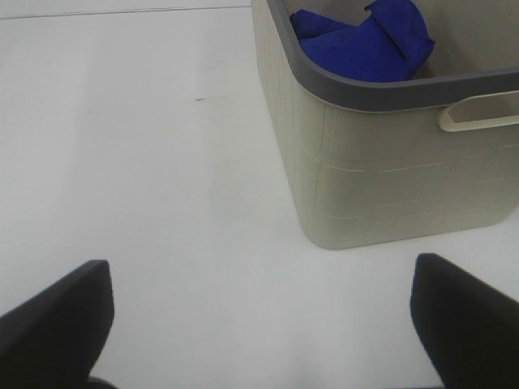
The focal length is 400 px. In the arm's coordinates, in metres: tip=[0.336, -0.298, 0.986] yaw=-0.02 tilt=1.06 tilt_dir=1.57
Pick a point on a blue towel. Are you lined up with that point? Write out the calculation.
Blue towel: at (369, 40)
Going straight down, the gripper lands: below the picture
Offset right in the picture: about 0.121 m
Offset up in the picture: about 0.345 m
Picture right, in the arm's axes = (cos(yaw), sin(yaw)) = (cos(-0.02), sin(-0.02)) = (1.000, -0.020)
Picture up, in the arm's axes = (-sin(yaw), cos(yaw)) = (0.020, 1.000)
Move = offset right * picture right + offset up * picture up = 0.121 * (1.000, -0.020) + 0.345 * (0.020, 1.000) = (0.128, 0.343) m
Target = tip + move = (0.336, -0.298) + (0.128, 0.343) = (0.464, 0.045) m
Length of the move = sqrt(0.128^2 + 0.343^2) = 0.366 m
Lined up (within 0.02 m)? 0.366 >= 0.02, so no
